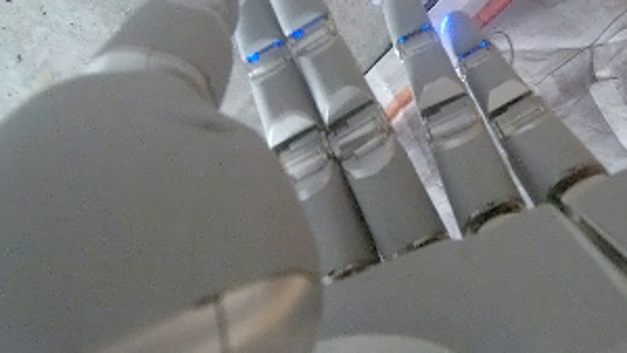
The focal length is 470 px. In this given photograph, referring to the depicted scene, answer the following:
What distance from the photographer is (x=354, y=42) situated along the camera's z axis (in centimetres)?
97.7

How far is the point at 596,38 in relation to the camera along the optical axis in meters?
0.62

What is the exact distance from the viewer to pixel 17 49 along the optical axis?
866 mm

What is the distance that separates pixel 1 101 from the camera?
3.028ft

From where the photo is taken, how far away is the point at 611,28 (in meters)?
0.60

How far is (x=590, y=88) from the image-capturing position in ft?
1.98
